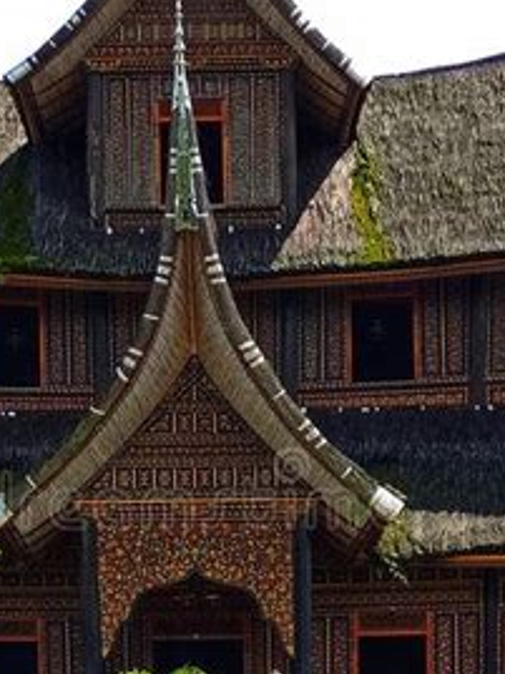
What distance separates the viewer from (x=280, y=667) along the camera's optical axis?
25160 millimetres

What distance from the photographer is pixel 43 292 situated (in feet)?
90.6

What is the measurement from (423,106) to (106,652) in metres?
12.4

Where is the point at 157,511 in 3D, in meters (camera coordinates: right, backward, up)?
(-1.25, -22.94, -2.29)

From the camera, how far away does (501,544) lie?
2413 cm

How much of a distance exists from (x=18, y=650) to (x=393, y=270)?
26.4 ft

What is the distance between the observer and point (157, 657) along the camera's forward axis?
86.2 ft

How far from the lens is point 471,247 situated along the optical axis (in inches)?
1061

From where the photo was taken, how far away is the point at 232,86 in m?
28.1

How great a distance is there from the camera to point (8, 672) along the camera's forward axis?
1037 inches

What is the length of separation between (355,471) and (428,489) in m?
3.35

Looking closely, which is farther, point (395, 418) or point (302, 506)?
point (395, 418)

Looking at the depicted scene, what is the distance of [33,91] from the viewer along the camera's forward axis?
27822 millimetres

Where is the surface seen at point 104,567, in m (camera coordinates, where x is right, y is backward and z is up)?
(-1.95, -22.89, -3.02)

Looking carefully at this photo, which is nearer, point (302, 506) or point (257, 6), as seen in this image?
point (302, 506)

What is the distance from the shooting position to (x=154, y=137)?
91.8ft

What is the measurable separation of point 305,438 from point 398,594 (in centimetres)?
414

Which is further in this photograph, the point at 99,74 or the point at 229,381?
the point at 99,74

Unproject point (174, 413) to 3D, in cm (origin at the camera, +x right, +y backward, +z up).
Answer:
(-102, -2304, -101)

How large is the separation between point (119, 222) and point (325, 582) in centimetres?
665

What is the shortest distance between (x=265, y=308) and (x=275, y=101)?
3.29m
